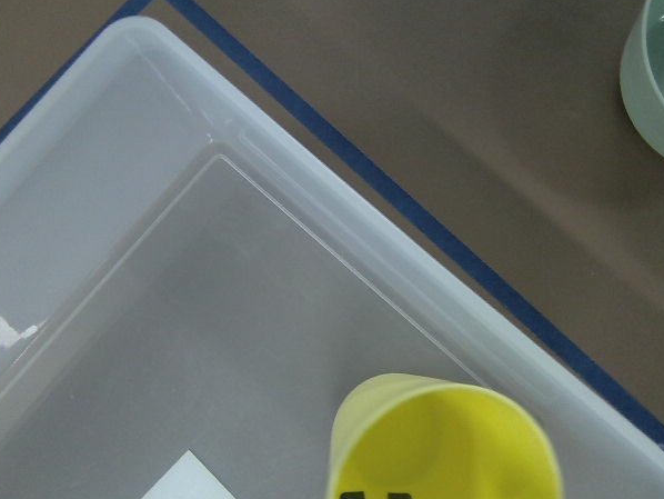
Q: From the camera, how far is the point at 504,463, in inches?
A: 8.4 inches
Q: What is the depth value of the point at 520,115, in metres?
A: 0.265 metres
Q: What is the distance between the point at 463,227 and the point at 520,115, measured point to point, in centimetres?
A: 6.6 centimetres
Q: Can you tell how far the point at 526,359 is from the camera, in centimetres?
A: 16.7 centimetres
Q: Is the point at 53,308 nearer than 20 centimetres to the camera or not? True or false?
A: False
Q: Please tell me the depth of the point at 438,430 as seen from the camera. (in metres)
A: 0.237 metres
